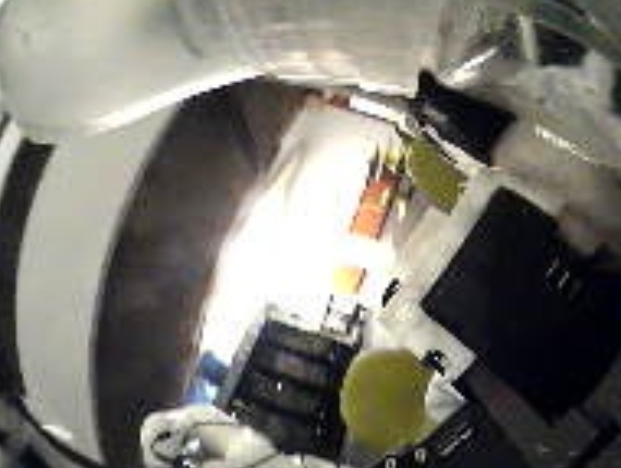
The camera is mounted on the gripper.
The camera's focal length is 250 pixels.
How far off is the spot at pixel (119,397) from whoever took this picture in meters?

1.49

How far off is the spot at pixel (364,135) from whoever took this picture in meters?

4.75

what depth is the spot at pixel (184,168) at
(in meters)

1.85

Let me know the depth of the spot at pixel (344,217). (in meters)

4.61

Tell me the distance between the camera and the spot at pixel (142,319). (in meters)

1.76

Let me know the depth of the spot at pixel (233,459). (in meters)

0.29

From where this photo was taken, how far away is the spot at pixel (321,387) in meters?

3.10

